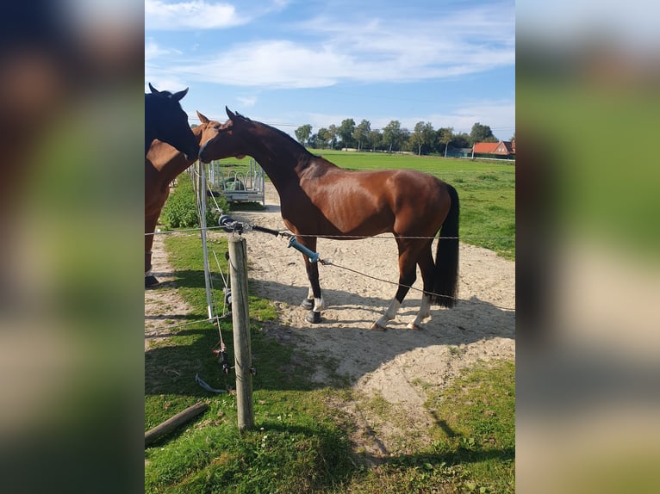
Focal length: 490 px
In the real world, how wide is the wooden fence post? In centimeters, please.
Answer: About 8 cm.
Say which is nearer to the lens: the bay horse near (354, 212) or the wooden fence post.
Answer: The wooden fence post.
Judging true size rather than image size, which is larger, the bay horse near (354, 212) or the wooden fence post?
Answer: The bay horse.
